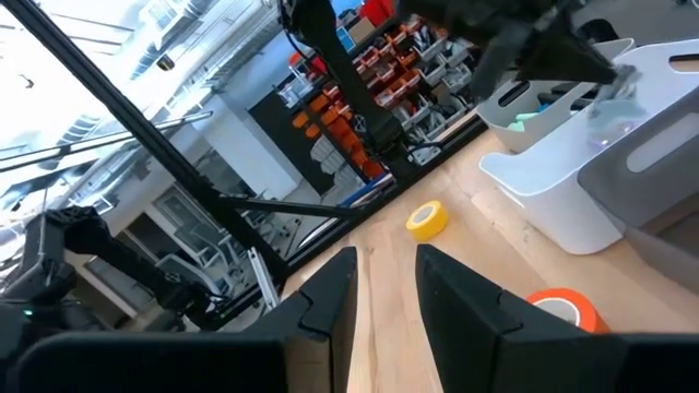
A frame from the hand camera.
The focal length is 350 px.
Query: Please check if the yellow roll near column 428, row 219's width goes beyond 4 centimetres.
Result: yes
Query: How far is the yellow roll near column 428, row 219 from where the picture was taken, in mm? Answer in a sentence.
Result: The distance between the lens and the yellow roll near column 428, row 219 is 499 millimetres.
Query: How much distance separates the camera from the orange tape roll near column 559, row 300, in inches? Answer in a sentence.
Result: Relative to the camera, the orange tape roll near column 559, row 300 sits at a depth of 10.1 inches.
